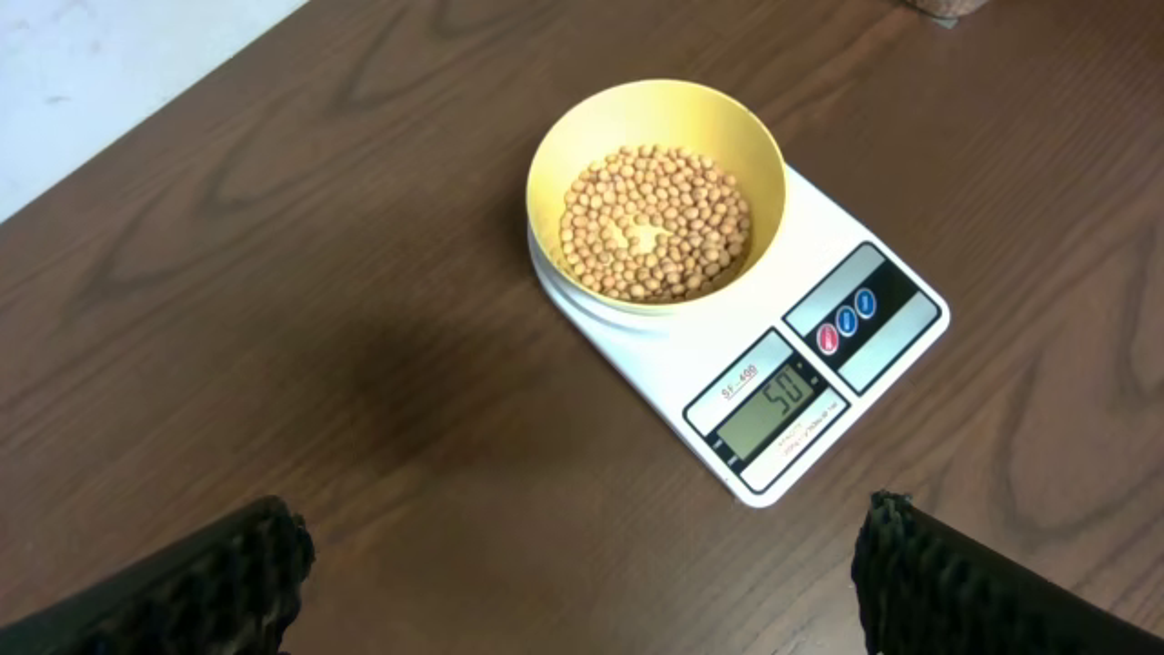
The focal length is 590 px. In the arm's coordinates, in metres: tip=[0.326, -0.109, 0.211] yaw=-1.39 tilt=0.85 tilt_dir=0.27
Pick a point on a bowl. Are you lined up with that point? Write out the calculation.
Bowl: at (551, 173)
Where the gripper would land if lowered straight down: (626, 558)
Error right in the picture ≈ -0.031 m
Error up in the picture ≈ 0.180 m
Picture right, in the arm's axes = (cos(yaw), sin(yaw)) = (cos(-1.39), sin(-1.39)) = (0.180, -0.984)
Picture up, in the arm's axes = (-sin(yaw), cos(yaw)) = (0.984, 0.180)
Move = error right × picture right + error up × picture up = -0.031 × (0.180, -0.984) + 0.180 × (0.984, 0.180) = (0.172, 0.063) m
Goal = tip + move = (0.326, -0.109) + (0.172, 0.063) = (0.498, -0.046) m
Length of the move = √(0.172² + 0.063²) = 0.183 m
Lined up (within 0.02 m)? 0.183 ≥ 0.02, so no
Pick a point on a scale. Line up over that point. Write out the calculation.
Scale: at (890, 273)
Where the gripper would land if lowered straight down: (626, 558)
Error right in the picture ≈ 0.144 m
Error up in the picture ≈ 0.141 m
Picture right, in the arm's axes = (cos(yaw), sin(yaw)) = (cos(-1.39), sin(-1.39)) = (0.180, -0.984)
Picture up, in the arm's axes = (-sin(yaw), cos(yaw)) = (0.984, 0.180)
Move = error right × picture right + error up × picture up = 0.144 × (0.180, -0.984) + 0.141 × (0.984, 0.180) = (0.165, -0.116) m
Goal = tip + move = (0.326, -0.109) + (0.165, -0.116) = (0.491, -0.225) m
Length of the move = √(0.165² + (-0.116)²) = 0.202 m
Lined up to begin with (within 0.02 m)? 0.202 ≥ 0.02, so no
